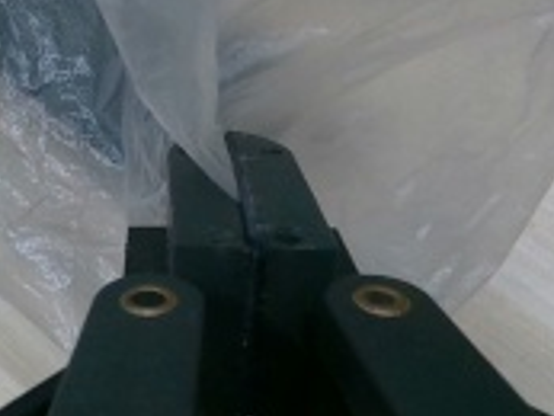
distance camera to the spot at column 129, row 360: 2.5 inches
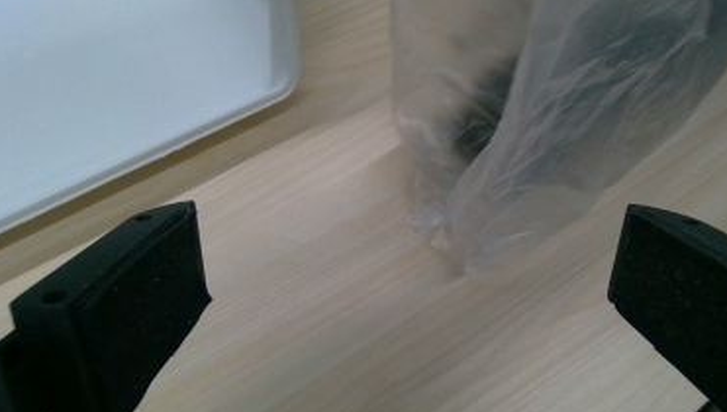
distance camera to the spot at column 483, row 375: 7.5 inches
